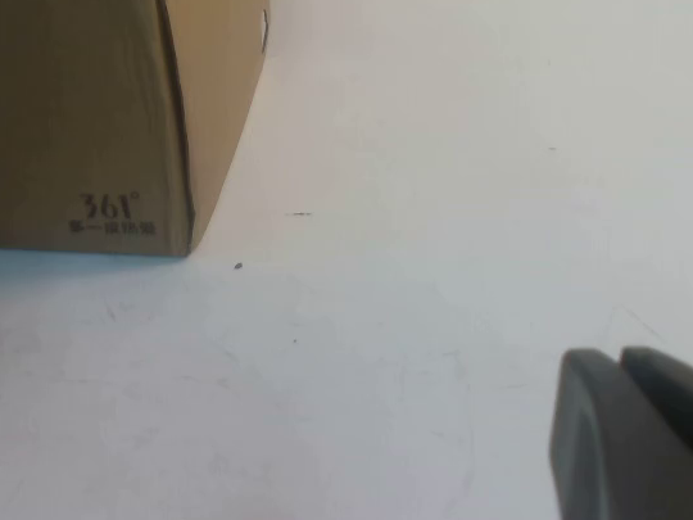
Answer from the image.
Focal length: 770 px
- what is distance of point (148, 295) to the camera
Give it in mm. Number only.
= 321
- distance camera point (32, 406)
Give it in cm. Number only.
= 27.5
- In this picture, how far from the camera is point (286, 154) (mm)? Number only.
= 407
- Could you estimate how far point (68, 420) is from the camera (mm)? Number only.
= 271
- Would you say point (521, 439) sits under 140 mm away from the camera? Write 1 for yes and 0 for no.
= 0
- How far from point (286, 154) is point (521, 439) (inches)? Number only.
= 8.0
